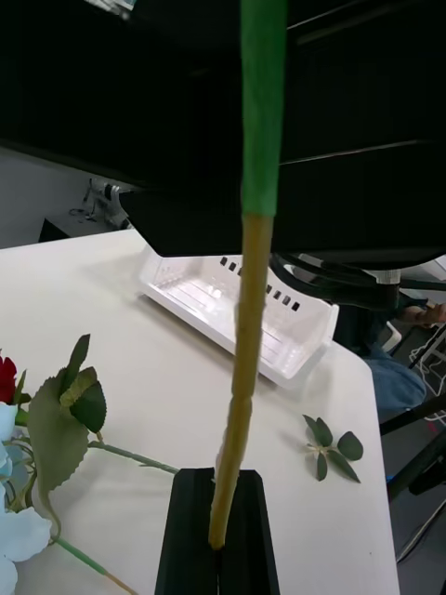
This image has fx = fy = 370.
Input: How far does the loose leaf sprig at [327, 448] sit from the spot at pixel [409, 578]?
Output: 122.3 centimetres.
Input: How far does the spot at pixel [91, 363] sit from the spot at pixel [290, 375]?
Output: 31.8 centimetres.
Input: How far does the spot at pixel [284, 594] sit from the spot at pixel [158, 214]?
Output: 39.7 centimetres.
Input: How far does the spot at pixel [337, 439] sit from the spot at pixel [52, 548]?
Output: 44.6 centimetres.
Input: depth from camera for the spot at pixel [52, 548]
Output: 28.7 centimetres.
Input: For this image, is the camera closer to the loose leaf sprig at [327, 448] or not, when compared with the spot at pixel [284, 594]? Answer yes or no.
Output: No.
